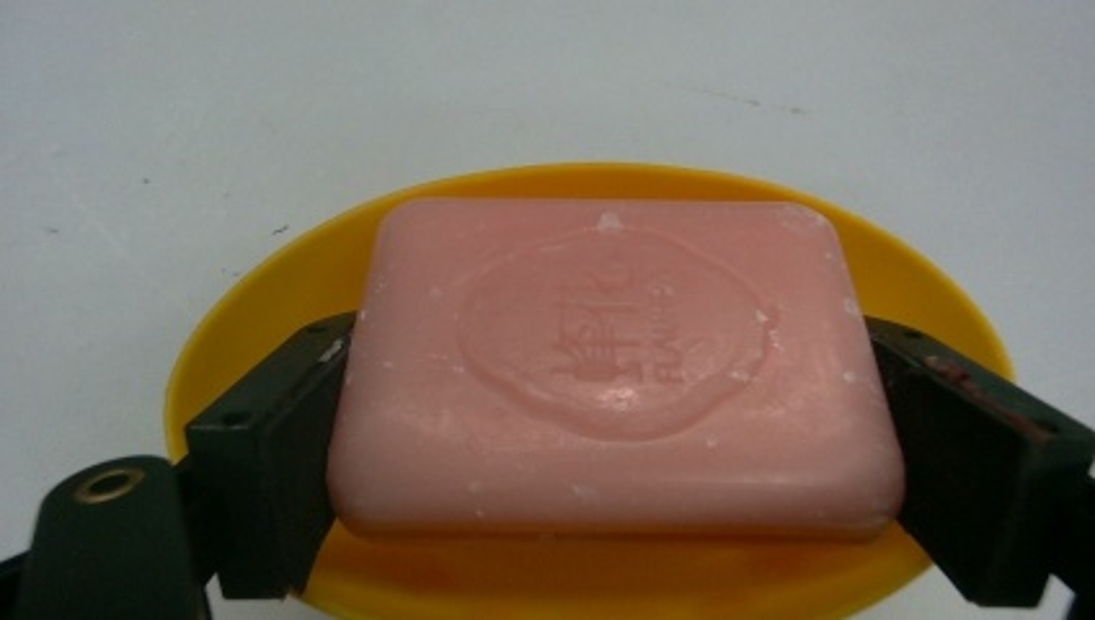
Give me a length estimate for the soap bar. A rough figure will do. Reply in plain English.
Probably 7 cm.
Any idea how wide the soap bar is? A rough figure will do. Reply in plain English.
Looks like 4 cm.
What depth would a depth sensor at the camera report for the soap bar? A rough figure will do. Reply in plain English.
Somewhere near 7 cm.
